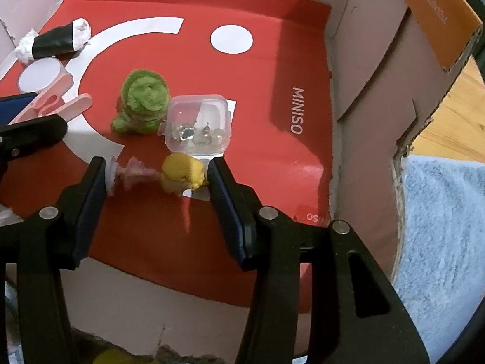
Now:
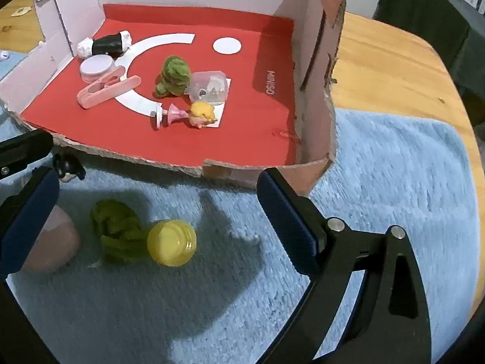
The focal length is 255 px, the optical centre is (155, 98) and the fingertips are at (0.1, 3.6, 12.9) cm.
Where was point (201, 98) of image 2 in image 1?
[185, 143]
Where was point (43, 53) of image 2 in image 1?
out of view
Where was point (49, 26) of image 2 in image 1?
out of view
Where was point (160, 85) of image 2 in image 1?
[118, 118]
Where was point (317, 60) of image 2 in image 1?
[378, 86]
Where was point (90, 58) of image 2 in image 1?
[33, 64]
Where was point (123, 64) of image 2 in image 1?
[74, 70]
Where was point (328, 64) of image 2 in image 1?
[410, 124]
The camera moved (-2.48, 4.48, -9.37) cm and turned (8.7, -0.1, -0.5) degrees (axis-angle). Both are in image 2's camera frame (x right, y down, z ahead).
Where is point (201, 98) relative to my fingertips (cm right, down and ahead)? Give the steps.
In image 1: (185, 143)
Lens distortion: small
Corrected for the turn = (185, 143) rotated by (-8.7, 0.1, 0.5) degrees = (186, 185)
Parallax in y = 185 - 98 = 87 px
Pixels from centre = 185 - 98 = 87 px
Depth = (focal length * move down - pixels from centre * move ahead) / parallax = (255 * 4.48 - 87 * (-9.37)) / 87 = (1142.4 - (-815.19)) / 87 = 1957.59 / 87 = 22.5 cm
Right of the camera = (x - centre x) * depth / focal length = (201 - 155) * 22.5 / 255 = 4.1 cm
Down from the camera = (y - centre y) * depth / focal length = (98 - 98) * 22.5 / 255 = 0.0 cm
From the fingertips = (right, down, depth) - fingertips = (4.1, 0.0, 22.5) - (0.1, 3.6, 12.9) = (4.0, -3.6, 9.6) cm
Would the fingertips close on that exact spot? no
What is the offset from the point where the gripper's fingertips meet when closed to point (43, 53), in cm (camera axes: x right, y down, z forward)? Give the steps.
In image 1: out of view, so can't triangulate
Depth by eye ~ 26.7 cm
Right of the camera ~ -12.8 cm
Down from the camera ~ -5.1 cm
From the fingertips = (right, down, depth) - fingertips = (-12.8, -5.1, 26.7) - (0.1, 3.6, 12.9) = (-12.9, -8.7, 13.8) cm
Would the fingertips close on that exact spot? no
